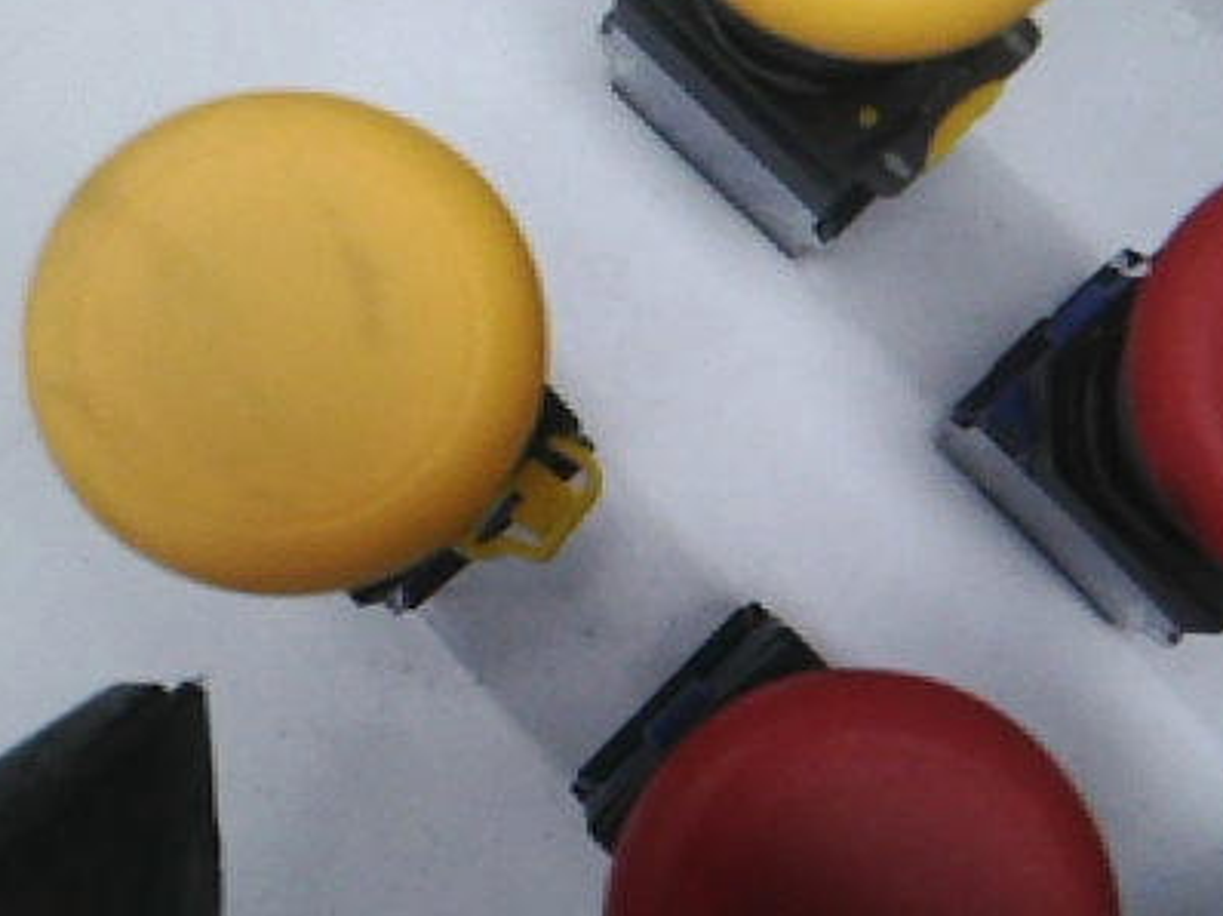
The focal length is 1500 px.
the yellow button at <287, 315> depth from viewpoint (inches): 4.4
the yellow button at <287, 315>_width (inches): 1.5
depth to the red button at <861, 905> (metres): 0.108
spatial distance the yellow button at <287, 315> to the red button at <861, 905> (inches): 2.4
